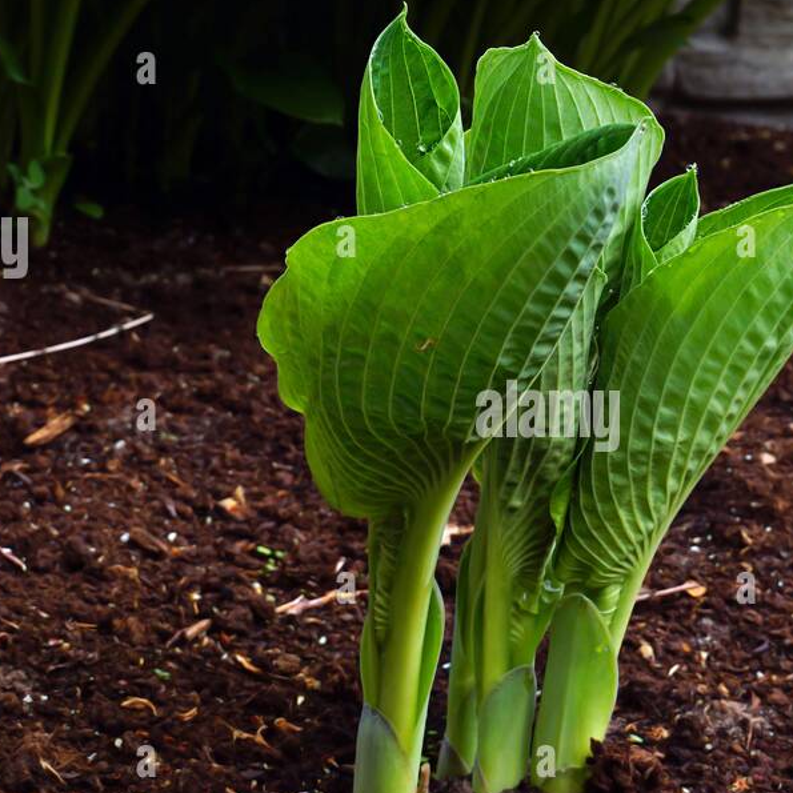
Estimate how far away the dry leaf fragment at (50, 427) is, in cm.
230.9
